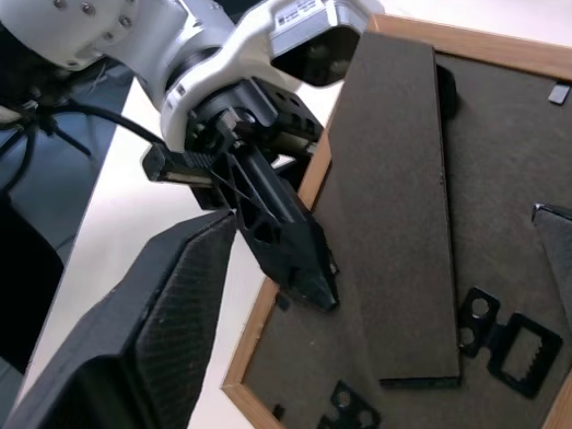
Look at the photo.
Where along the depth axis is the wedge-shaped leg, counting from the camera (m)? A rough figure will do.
About 0.13 m
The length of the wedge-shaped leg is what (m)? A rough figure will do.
About 0.11 m
